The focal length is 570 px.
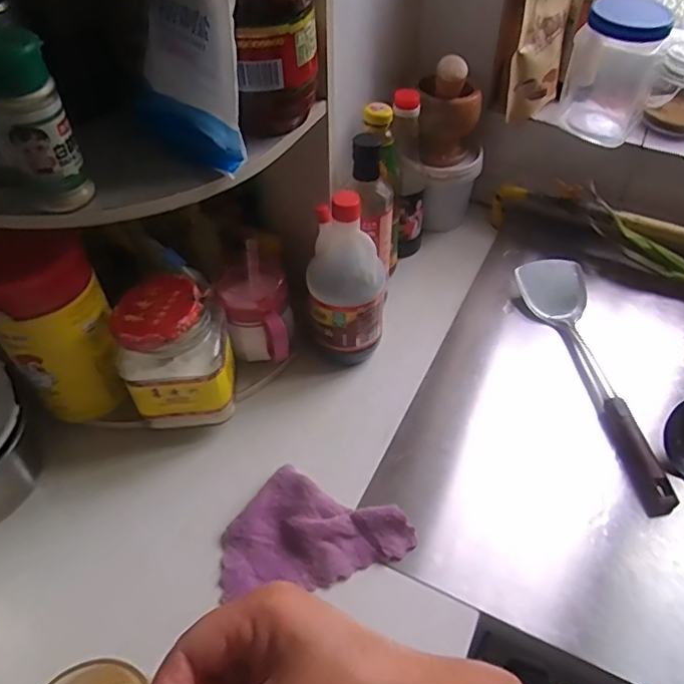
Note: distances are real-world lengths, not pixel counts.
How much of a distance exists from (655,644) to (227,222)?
596 millimetres

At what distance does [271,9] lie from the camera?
1.356ft

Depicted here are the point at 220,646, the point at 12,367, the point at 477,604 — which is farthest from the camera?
the point at 12,367

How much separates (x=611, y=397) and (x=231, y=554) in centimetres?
43.8

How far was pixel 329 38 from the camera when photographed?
0.49 metres

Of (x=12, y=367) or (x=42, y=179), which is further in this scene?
(x=12, y=367)

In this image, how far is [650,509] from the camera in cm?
56.5

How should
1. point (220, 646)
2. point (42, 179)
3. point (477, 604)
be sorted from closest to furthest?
point (220, 646) < point (42, 179) < point (477, 604)

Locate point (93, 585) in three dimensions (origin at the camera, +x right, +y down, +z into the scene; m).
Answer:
(-0.258, 0.253, 0.649)

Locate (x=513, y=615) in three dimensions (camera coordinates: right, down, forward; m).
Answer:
(0.152, 0.240, 0.510)

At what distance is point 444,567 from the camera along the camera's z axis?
54.3 centimetres

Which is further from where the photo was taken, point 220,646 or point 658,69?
point 658,69

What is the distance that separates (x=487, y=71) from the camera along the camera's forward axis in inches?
30.63

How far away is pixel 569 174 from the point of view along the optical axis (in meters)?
0.81

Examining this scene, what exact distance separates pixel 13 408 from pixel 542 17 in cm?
74.6

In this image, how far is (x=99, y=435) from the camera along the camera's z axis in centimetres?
65.7

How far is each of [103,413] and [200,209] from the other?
0.801 feet

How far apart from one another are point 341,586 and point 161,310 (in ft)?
0.99

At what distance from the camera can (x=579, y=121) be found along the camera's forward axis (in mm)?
766

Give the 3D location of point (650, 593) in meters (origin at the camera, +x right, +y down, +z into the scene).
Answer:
(0.283, 0.229, 0.516)

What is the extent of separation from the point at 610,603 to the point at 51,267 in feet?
1.91

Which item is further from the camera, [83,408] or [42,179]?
[83,408]

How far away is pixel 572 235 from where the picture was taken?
80.5cm
